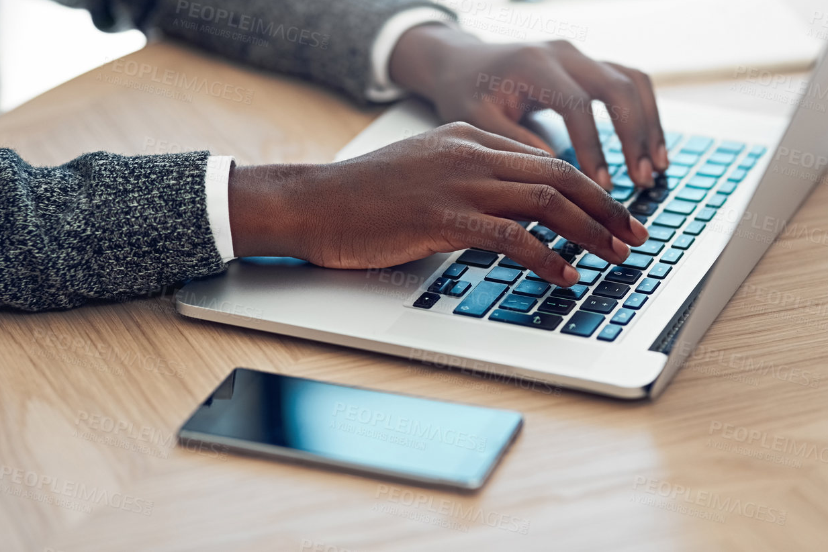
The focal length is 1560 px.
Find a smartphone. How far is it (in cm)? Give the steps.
Position in the image: (354, 429)
Edge pixels: (195, 410), (505, 448)
Size in the image = sqrt((505 - 195)^2 + (448 - 410)^2) = 312 px
Actual size: about 14.2 cm
Depth = focal length * actual size / size in the image = 1560 * 14.2 / 312 = 71.0 cm
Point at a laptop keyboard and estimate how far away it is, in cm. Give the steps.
Position in the image: (596, 277)
Edge pixels: (419, 308), (764, 151)
Size in the image = sqrt((764 - 419)^2 + (308 - 151)^2) = 379 px
Actual size: about 19.9 cm
Depth = focal length * actual size / size in the image = 1560 * 19.9 / 379 = 81.9 cm
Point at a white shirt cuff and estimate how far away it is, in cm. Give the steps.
Position in the image: (219, 205)
Edge pixels: (215, 157), (225, 262)
Size in the image = sqrt((225 - 215)^2 + (262 - 157)^2) = 105 px
Actual size: about 5.6 cm
Depth = focal length * actual size / size in the image = 1560 * 5.6 / 105 = 83.2 cm
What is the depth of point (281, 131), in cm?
101.3
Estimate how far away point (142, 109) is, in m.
1.031
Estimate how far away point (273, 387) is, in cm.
74.3
